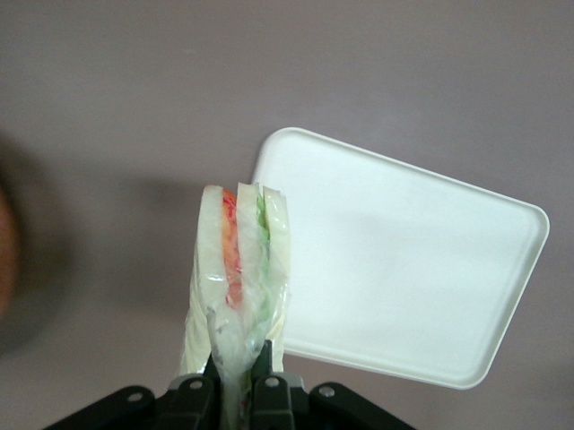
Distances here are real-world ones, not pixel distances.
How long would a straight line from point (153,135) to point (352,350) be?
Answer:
roughly 359 millimeters
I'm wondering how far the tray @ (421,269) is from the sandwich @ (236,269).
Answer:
roughly 353 millimeters
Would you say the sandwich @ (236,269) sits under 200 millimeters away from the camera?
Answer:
yes
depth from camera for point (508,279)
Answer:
roughly 459 millimeters
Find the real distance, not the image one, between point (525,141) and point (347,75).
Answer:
roughly 238 millimeters
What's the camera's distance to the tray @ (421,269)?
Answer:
roughly 443 millimeters
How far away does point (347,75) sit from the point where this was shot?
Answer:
roughly 392 millimeters
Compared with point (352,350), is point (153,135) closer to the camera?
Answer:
yes
